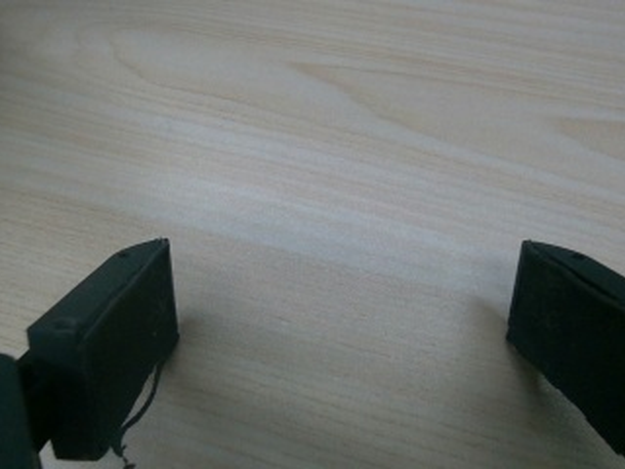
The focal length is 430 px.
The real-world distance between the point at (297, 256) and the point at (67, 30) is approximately 12.9 centimeters.
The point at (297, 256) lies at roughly 11.4 centimeters from the camera.
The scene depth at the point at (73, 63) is 14.9 centimeters.
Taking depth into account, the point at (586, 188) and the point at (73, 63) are 17.4 centimeters apart.
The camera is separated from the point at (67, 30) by 15.7 centimeters.
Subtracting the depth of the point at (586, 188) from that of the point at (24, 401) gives -7.2 centimeters.
